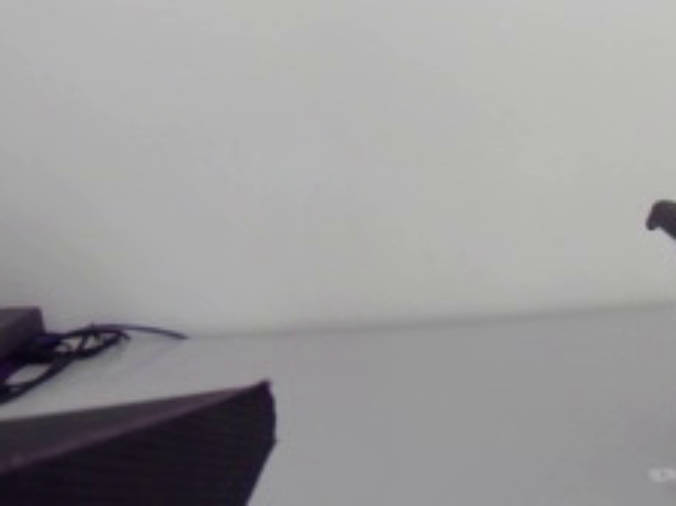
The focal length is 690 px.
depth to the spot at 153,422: 79 millimetres
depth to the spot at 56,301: 878 millimetres
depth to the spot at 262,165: 797 millimetres
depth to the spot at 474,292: 794 millimetres
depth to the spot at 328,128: 777 millimetres
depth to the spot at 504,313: 794 millimetres
